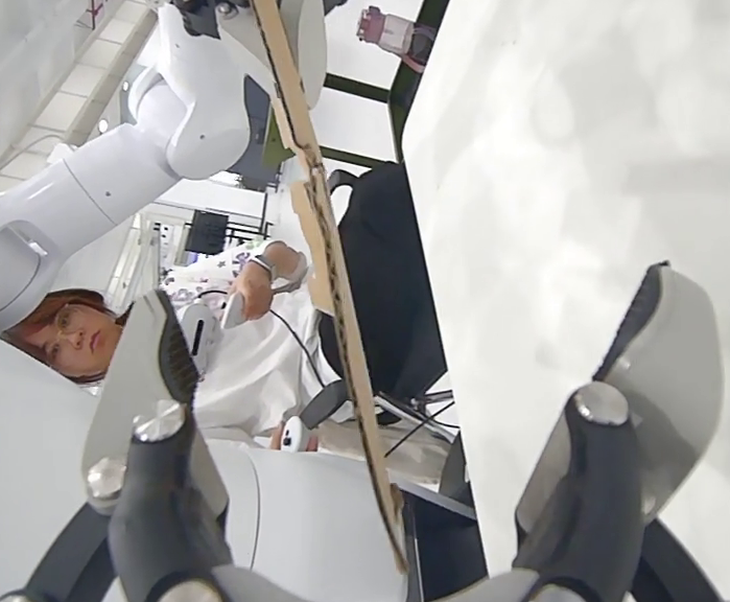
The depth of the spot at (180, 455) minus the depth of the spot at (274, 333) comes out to -97.1 cm.
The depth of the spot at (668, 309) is 8.2 cm.
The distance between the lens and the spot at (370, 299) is 84.1 cm.
